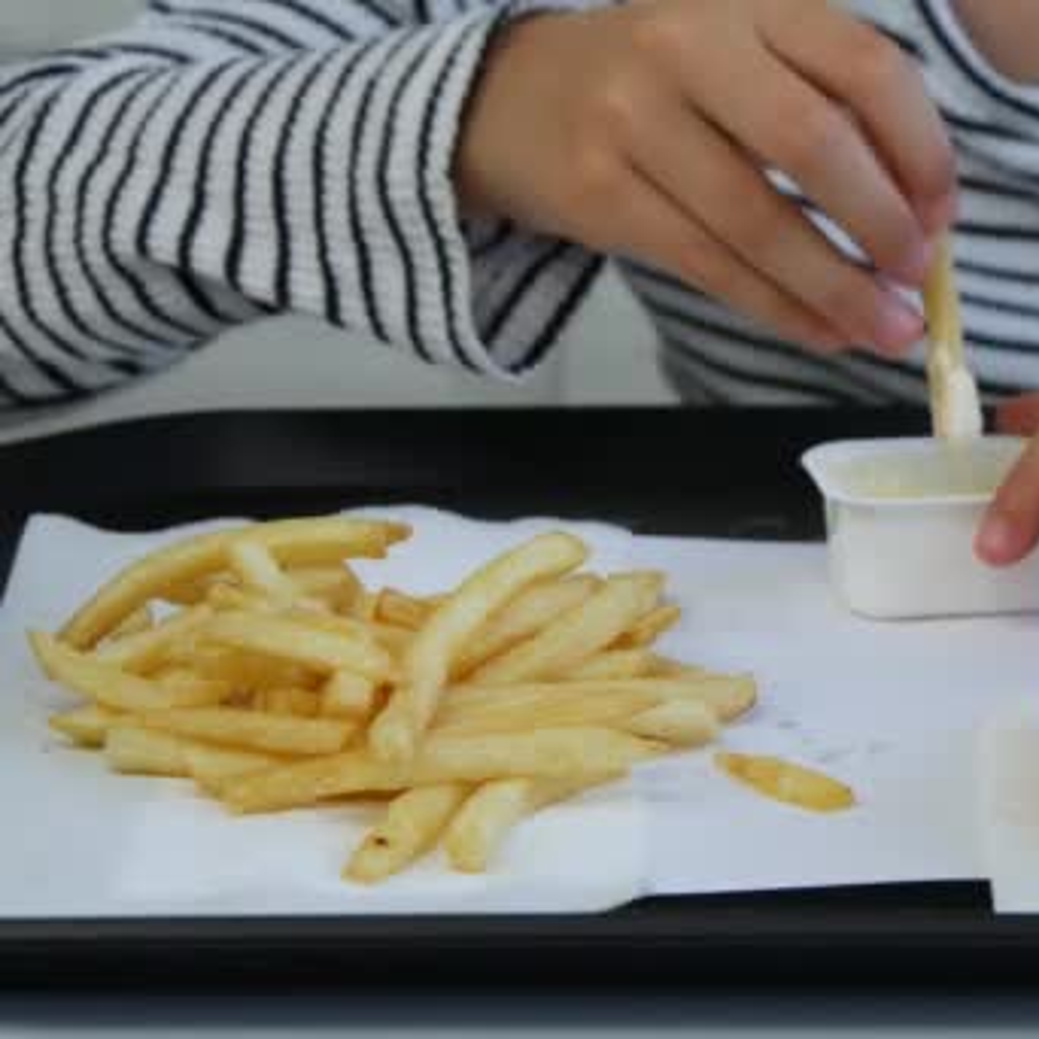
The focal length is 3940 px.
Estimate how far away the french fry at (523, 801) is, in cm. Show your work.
Opposite edges: (458, 871), (601, 776)
Physical span ≈ 3.0 cm
Span in pixels = √((601 - 458)² + (871 - 776)²) = 172 px
Distance from the camera = focal length × physical span / span in pixels = 3940 × 3.0 / 172 = 68.7 cm
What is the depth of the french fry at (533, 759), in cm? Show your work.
Opposite edges: (414, 757), (657, 751)
Physical span ≈ 4.3 cm
Span in pixels = √((657 - 414)² + (757 - 751)²) = 243 px
Distance from the camera = focal length × physical span / span in pixels = 3940 × 4.3 / 243 = 69.7 cm
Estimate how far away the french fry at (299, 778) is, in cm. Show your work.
Opposite edges: (213, 794), (409, 768)
Physical span ≈ 3.5 cm
Span in pixels = √((409 - 213)² + (794 - 768)²) = 198 px
Distance from the camera = focal length × physical span / span in pixels = 3940 × 3.5 / 198 = 69.6 cm
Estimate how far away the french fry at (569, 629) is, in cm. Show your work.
Opposite edges: (499, 685), (661, 573)
Physical span ≈ 3.8 cm
Span in pixels = √((661 - 499)² + (685 - 573)²) = 197 px
Distance from the camera = focal length × physical span / span in pixels = 3940 × 3.8 / 197 = 76.0 cm
